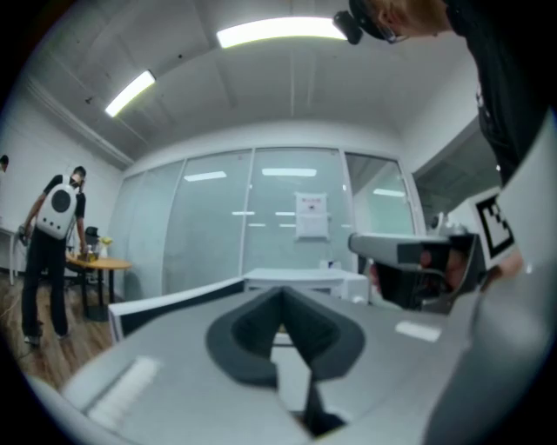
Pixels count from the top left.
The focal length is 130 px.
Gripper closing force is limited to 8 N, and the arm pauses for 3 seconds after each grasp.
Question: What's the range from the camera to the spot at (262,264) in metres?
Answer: 1.18 metres.

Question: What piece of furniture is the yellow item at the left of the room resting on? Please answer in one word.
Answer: Table

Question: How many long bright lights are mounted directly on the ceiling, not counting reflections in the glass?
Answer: Two lights

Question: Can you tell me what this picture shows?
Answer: A fisheye view past a dark gripper shows a white room with frosted glass panels, a person leaning in at the right holding a device, and someone wearing a white backpack-like unit near a round wooden table at the left.

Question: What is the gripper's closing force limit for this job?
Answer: The closing force is limited to 8 N.

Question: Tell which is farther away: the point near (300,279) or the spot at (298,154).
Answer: The spot at (298,154).

